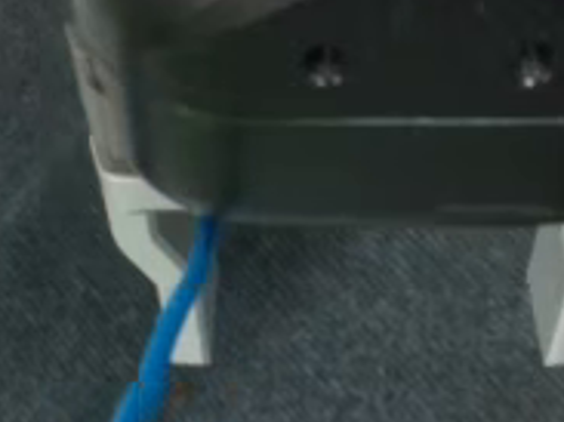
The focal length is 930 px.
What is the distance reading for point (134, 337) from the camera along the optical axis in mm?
447

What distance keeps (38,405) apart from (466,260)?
21.8cm

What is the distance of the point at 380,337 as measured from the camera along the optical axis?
1.368 feet

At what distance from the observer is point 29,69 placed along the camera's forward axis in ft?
1.856

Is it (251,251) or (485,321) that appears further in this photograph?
(251,251)

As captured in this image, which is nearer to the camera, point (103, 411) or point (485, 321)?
point (485, 321)

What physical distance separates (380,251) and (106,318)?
0.138 meters

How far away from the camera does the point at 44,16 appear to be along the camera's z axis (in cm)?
57.8

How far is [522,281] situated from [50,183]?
251mm

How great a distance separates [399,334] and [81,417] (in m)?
0.158

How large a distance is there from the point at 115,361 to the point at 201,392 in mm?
47

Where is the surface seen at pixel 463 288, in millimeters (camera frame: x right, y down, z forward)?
(81, 34, 411)

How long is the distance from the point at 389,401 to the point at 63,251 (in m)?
0.183

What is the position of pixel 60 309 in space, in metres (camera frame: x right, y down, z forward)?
(-0.110, 0.049, 0.466)

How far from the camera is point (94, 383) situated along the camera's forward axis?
0.449 m

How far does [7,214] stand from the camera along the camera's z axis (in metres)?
0.512

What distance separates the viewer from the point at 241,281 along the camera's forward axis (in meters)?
0.436

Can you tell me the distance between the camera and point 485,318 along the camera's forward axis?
1.337ft

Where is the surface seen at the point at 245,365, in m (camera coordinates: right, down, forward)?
(-0.017, 0.071, 0.430)

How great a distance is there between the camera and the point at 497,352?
404 mm
